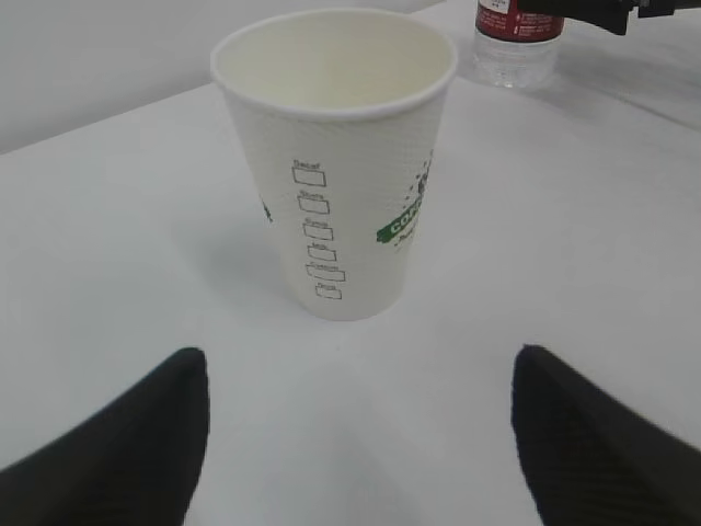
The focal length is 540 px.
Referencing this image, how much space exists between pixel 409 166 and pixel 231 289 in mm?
125

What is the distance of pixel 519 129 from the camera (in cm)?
37.7

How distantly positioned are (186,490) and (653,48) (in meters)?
0.52

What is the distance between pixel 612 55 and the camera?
45.9 centimetres

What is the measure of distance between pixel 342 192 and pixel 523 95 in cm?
27.6

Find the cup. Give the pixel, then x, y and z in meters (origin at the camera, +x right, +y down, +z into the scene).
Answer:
[341, 164], at (-0.003, -0.027, 0.179)

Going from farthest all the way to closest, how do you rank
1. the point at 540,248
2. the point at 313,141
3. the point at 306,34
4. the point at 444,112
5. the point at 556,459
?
the point at 444,112 → the point at 540,248 → the point at 306,34 → the point at 313,141 → the point at 556,459

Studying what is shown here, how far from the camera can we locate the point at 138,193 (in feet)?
1.10

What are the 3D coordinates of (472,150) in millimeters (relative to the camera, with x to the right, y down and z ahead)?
(81, -63, 360)

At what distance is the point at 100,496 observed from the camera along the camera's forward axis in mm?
72

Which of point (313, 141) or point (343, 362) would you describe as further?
point (343, 362)

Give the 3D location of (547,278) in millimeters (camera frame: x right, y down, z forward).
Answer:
(98, 17, 271)

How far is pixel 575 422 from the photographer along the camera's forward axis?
87mm

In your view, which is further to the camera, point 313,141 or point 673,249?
point 673,249

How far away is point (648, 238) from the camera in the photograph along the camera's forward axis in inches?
11.44

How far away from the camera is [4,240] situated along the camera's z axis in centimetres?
30.6

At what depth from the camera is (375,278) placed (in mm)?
234

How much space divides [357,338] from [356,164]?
97 millimetres
